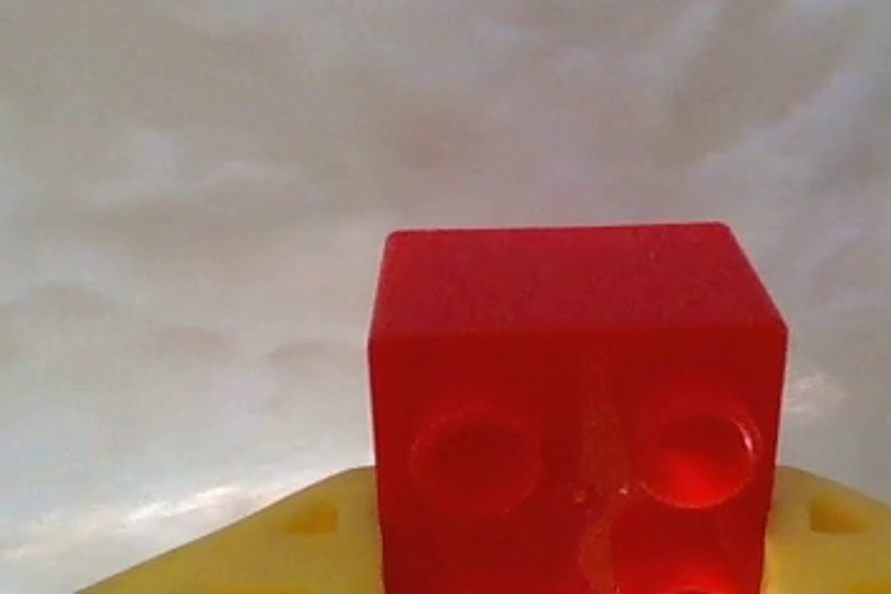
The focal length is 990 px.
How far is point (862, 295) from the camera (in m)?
0.13
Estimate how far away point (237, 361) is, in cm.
13.0
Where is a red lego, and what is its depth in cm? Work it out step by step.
Pixel: (580, 383)
Edge pixels: (378, 465), (773, 454)
Size in pixels = sqrt((773 - 378)^2 + (465 - 454)^2) = 395 px
Physical size: about 3.1 cm
Distance = focal length * physical size / size in pixels = 990 * 3.1 / 395 = 7.8 cm
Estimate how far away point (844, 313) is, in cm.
13.3
